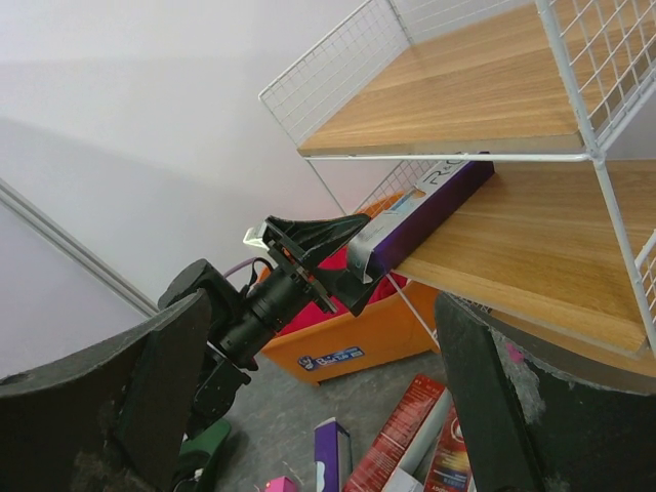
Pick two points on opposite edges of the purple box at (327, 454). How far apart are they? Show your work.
Physical size ~ 5.4 cm
Edge pixels: (314, 455), (350, 454)
Apparent size = sqrt((350 - 314)**2 + (455 - 454)**2) = 36 px
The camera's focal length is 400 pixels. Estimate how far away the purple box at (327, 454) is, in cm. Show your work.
Distance from the camera = focal length * physical size / apparent size = 400 * 5.4 / 36 = 60.0 cm
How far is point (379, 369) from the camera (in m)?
0.701
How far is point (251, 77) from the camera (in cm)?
66.0
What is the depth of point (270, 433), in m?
0.751
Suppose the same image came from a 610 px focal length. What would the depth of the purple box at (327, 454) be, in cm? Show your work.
Distance from the camera = focal length * physical size / apparent size = 610 * 5.4 / 36 = 91.5 cm
